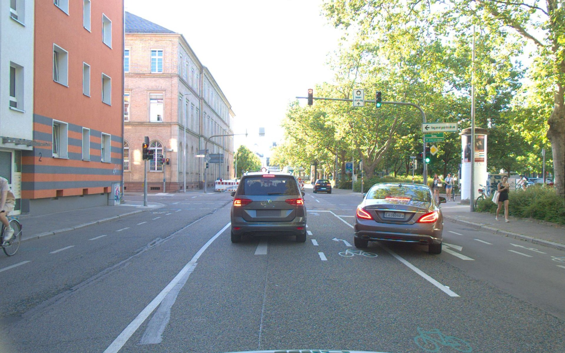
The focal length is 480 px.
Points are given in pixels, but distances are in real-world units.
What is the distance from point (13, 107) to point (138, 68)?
2806 centimetres

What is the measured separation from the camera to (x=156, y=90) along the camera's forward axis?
42.8 meters

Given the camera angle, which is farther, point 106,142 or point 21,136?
point 106,142

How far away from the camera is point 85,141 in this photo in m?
21.4

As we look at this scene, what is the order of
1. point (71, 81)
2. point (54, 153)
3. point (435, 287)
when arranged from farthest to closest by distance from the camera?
point (71, 81)
point (54, 153)
point (435, 287)

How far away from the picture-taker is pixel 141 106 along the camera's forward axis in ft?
140

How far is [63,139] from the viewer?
19108mm

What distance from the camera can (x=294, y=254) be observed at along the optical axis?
947 cm

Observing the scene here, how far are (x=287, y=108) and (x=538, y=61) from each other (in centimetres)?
5563

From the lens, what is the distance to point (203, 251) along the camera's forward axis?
9971 millimetres

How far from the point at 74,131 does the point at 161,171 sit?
77.2 feet

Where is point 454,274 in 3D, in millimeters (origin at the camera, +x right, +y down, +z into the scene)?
(2717, 1560, 7725)

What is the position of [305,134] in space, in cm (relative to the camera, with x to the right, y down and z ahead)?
(270, -565, 7163)

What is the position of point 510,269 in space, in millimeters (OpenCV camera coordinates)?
(3938, 1607, 8371)

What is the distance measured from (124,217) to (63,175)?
285cm

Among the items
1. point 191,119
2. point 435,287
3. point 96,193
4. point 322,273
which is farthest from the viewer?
point 191,119

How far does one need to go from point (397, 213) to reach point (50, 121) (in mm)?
13884

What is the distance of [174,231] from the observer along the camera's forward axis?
45.6ft

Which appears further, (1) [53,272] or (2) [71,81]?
(2) [71,81]

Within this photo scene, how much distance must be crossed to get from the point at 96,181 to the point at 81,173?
170 centimetres

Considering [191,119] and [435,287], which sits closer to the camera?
[435,287]

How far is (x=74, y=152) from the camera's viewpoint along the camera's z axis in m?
19.7

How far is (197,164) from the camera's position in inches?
2139
